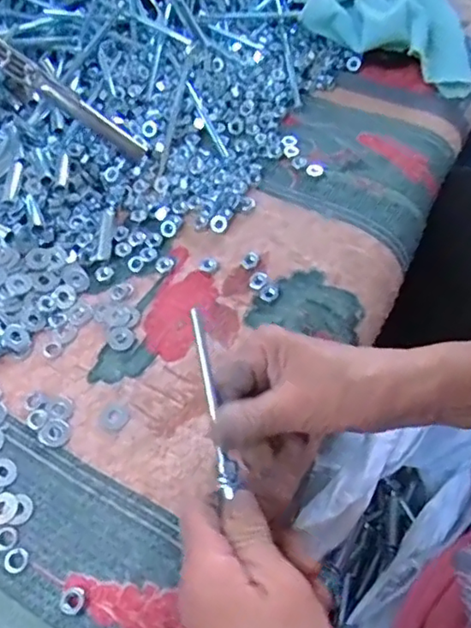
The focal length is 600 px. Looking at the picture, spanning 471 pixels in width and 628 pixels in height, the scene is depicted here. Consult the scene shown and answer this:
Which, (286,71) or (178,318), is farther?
(286,71)

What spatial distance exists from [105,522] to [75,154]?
0.300 meters

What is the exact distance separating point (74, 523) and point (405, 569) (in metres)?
0.239

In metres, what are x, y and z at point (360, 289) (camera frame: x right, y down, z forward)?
(0.096, -0.020, 0.469)

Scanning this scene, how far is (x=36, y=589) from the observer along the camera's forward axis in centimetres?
34.9

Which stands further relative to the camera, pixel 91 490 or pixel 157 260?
pixel 157 260

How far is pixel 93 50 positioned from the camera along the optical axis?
54.0 cm

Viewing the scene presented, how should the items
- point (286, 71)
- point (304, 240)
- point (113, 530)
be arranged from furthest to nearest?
point (286, 71) → point (304, 240) → point (113, 530)

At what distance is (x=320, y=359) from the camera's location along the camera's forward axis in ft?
1.110

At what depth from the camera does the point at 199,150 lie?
525mm

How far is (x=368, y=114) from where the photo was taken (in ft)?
1.847

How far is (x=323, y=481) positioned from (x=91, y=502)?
19.1 cm

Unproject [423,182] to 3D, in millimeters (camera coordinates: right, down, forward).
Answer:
(165, -116, 530)

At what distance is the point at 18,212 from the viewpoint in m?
0.461

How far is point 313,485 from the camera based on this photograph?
1.579 ft

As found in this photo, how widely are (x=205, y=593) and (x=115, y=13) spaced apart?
51.1cm

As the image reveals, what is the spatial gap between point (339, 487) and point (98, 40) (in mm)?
442

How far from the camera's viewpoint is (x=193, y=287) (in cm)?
46.5

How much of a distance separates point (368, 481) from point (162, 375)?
16.5cm

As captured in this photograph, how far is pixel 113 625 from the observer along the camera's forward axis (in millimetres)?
340

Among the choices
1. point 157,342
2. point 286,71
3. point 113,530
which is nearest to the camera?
point 113,530

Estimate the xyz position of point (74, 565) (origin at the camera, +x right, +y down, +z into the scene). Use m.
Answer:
(-0.095, 0.149, 0.357)

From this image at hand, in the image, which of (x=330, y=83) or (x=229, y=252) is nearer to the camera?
(x=229, y=252)
